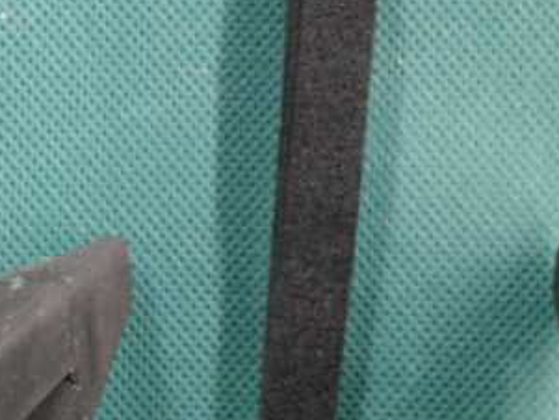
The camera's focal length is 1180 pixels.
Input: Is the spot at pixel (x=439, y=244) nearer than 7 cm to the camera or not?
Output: No.
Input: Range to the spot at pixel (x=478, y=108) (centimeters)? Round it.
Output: 16 cm.
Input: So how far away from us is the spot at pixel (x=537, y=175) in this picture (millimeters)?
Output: 157 mm.
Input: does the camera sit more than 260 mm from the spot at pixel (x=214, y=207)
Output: No.
